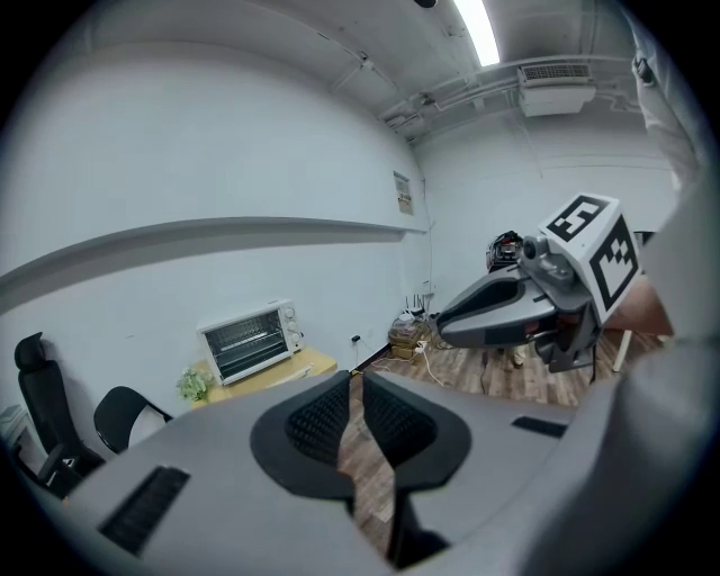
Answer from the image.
Q1. How far away from the viewer does the spot at (x=439, y=262) sit? Round it.
A1. 8 feet

Q2. How far is the spot at (x=416, y=325) from me, looking through this camera? Round it.
A2. 6 feet

Q3. Quick one: depth of the spot at (x=414, y=253)? Round it.
A3. 8 feet

Q4. I want to know how far the spot at (x=357, y=362) is from the camera. Round it.
A4. 5 feet

